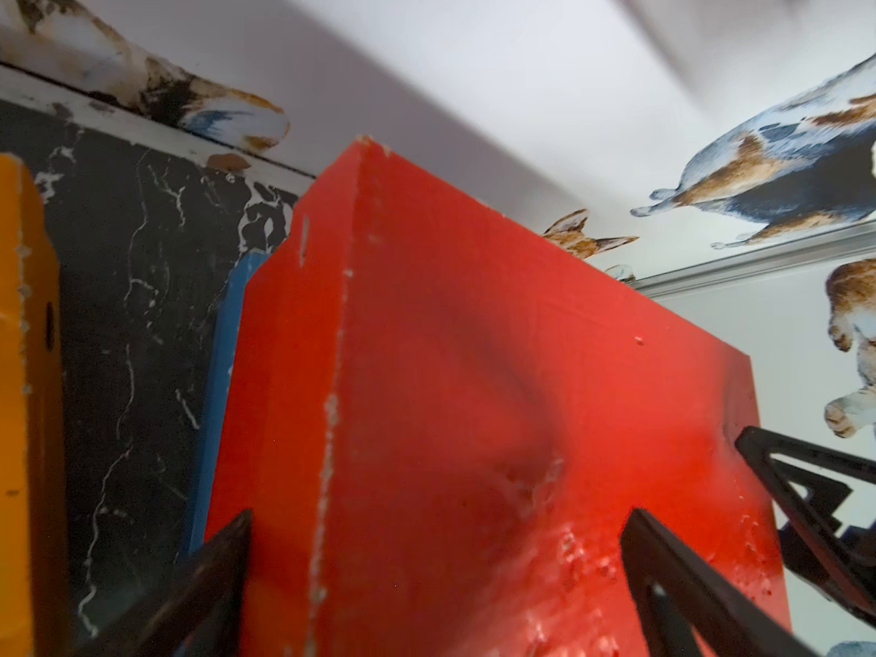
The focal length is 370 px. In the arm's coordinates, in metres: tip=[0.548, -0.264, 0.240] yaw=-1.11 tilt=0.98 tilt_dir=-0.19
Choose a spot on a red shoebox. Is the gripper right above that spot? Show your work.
Red shoebox: at (500, 398)
Where the gripper would land: (447, 528)
Gap right in the image ≈ 0.009 m
Gap up in the image ≈ 0.030 m
Image right, in the arm's axes = (cos(yaw), sin(yaw)) = (cos(-1.11), sin(-1.11)) = (0.445, -0.896)
Image up, in the arm's axes = (-sin(yaw), cos(yaw)) = (0.896, 0.445)
Move = gap right · image right + gap up · image up = 0.009 · (0.445, -0.896) + 0.030 · (0.896, 0.445) = (0.031, 0.005) m
Target = tip + move = (0.548, -0.264) + (0.031, 0.005) = (0.579, -0.259) m
Distance to move = √(0.031² + 0.005²) = 0.031 m
Lined up (within 0.02 m)? 0.031 ≥ 0.02, so no
